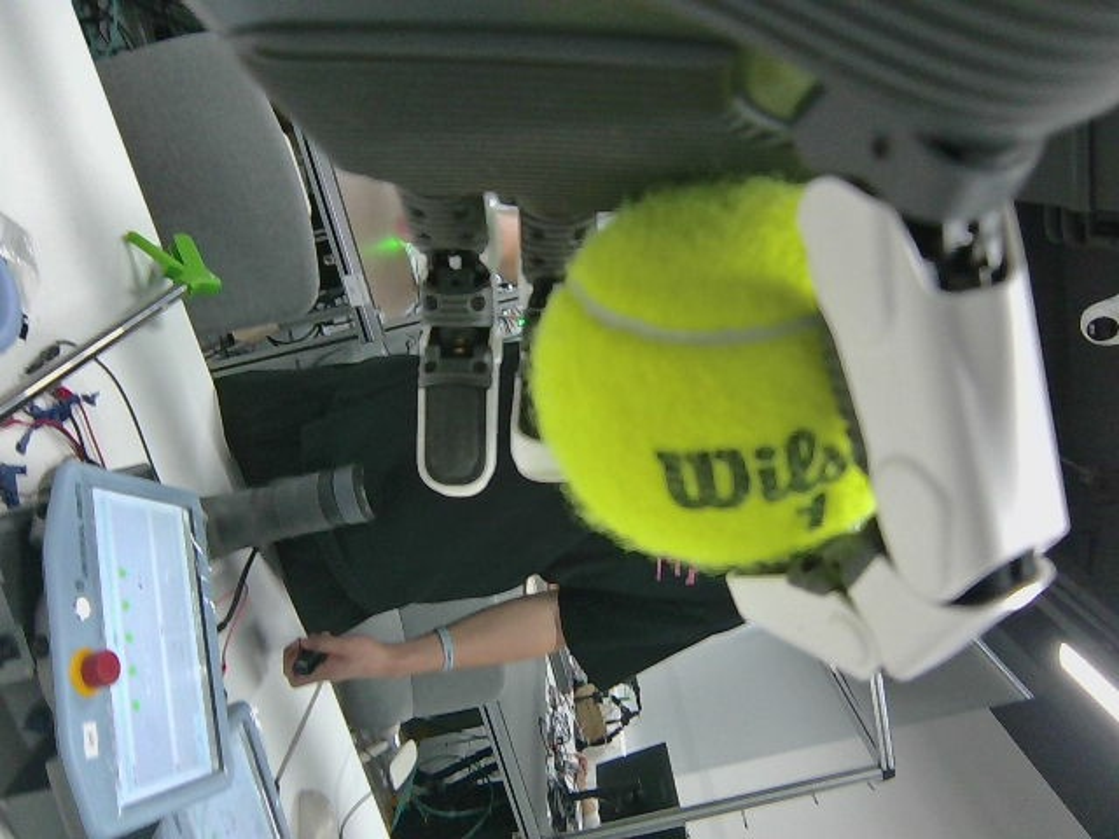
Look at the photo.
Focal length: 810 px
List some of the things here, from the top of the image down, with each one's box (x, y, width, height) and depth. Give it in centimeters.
- gray office chair: [98, 33, 220, 311], 122.7 cm
- green plastic clip: [124, 231, 98, 66], 101.9 cm
- metal rod: [0, 285, 187, 136], 69.0 cm
- gray cylinder: [201, 465, 173, 91], 96.1 cm

